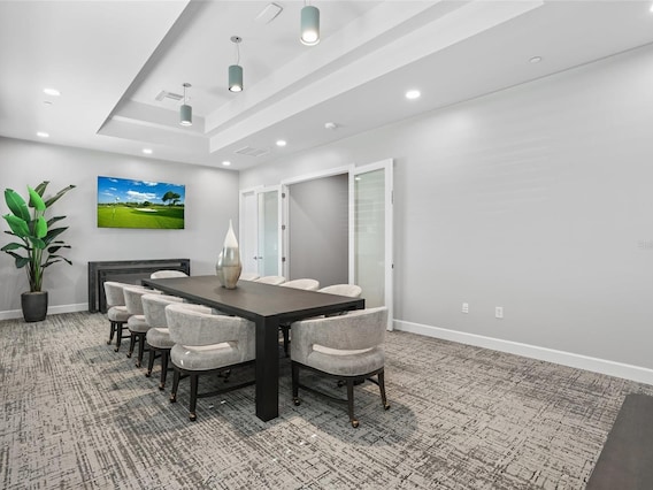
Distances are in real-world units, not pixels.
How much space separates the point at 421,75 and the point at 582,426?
317cm

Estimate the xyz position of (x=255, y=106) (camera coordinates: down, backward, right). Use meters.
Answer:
(-1.87, -4.82, -0.96)

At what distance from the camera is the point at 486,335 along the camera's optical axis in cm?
420

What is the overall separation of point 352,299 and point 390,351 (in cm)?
128

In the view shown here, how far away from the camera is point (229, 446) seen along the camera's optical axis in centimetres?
213

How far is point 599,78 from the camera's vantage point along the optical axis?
3453 millimetres

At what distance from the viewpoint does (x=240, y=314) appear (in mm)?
2589

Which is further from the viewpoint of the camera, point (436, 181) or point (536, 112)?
point (436, 181)

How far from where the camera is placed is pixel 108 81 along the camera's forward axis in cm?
364

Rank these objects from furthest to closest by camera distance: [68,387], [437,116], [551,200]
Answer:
1. [437,116]
2. [551,200]
3. [68,387]

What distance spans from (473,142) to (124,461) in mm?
4411

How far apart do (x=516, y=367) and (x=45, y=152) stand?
7.41 meters

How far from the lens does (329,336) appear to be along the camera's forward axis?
2450mm

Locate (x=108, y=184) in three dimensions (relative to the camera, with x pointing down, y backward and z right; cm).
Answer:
(-109, -634, -393)

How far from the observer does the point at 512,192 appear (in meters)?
4.00

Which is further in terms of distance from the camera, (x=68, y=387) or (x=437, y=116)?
(x=437, y=116)

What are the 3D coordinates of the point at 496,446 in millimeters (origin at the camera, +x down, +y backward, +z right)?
(1211, -2214, 1014)

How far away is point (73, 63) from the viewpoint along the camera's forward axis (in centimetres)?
329

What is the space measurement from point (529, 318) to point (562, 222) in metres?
1.03

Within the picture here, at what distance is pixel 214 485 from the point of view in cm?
179

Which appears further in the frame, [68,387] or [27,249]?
[27,249]

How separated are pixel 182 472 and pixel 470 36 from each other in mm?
3614

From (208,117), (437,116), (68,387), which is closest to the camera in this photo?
(68,387)
